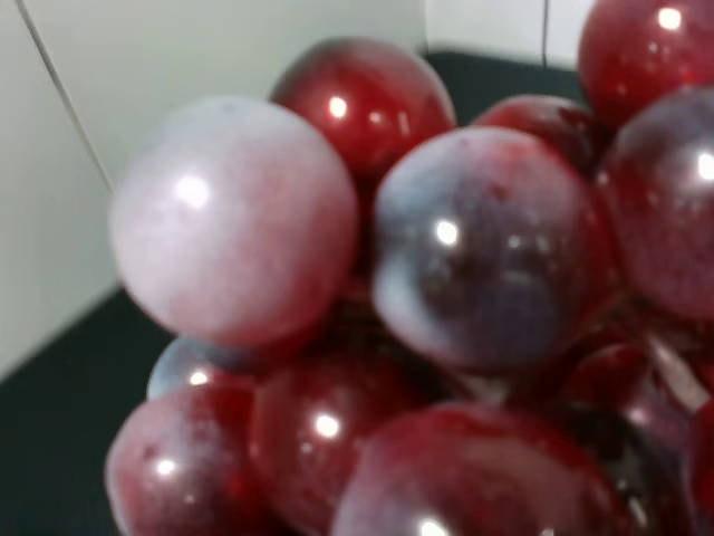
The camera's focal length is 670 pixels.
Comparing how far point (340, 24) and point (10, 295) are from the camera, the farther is point (340, 24).
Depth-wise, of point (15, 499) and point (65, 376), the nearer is point (15, 499).
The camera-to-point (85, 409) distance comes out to 0.416 m.
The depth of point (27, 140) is 0.427 m.
